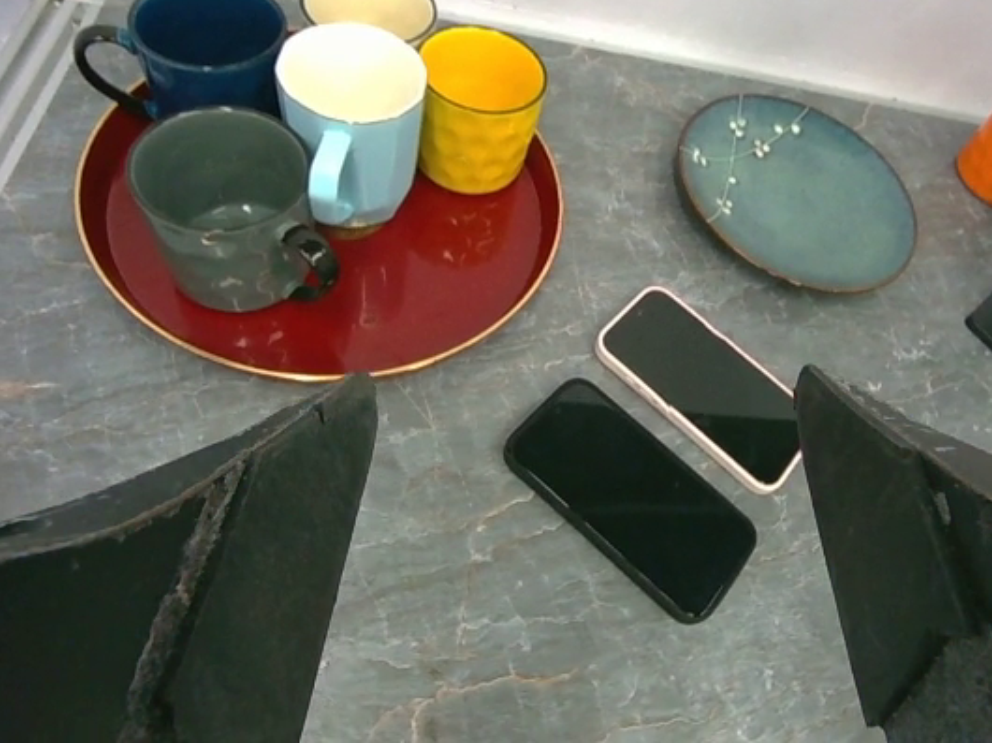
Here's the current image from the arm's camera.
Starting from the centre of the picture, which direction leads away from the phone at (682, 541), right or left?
left
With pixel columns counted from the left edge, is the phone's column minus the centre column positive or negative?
positive
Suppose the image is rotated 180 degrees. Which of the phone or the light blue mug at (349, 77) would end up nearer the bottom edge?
the light blue mug
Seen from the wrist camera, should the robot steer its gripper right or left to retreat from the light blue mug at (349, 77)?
right
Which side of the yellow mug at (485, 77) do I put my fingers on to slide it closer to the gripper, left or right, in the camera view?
left
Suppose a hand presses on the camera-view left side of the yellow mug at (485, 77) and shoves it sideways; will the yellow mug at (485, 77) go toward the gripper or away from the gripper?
toward the gripper
